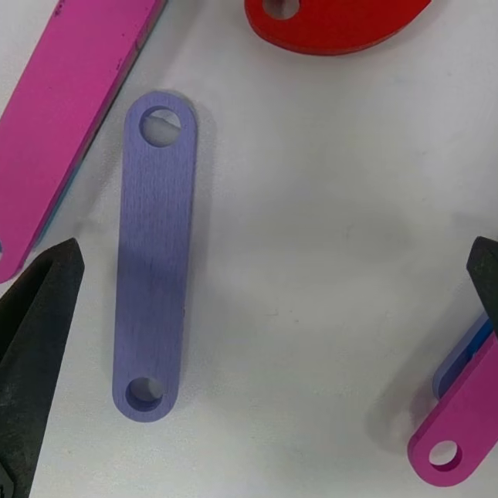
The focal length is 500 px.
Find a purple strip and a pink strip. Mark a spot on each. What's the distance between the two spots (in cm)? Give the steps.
Purple strip: pixel (156, 255), depth: about 13.0 cm
Pink strip: pixel (53, 131), depth: about 12.0 cm
Gap in the image plane: about 3.8 cm
Depth gap = 13.0 - 12.0 = 1.0 cm
Distance = sqrt(gap in the image plane^2 + depth gap^2) = sqrt(3.8^2 + 1.0^2) = 3.9 cm
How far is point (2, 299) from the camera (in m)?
0.094
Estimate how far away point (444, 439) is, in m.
0.139
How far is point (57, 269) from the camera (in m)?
0.105
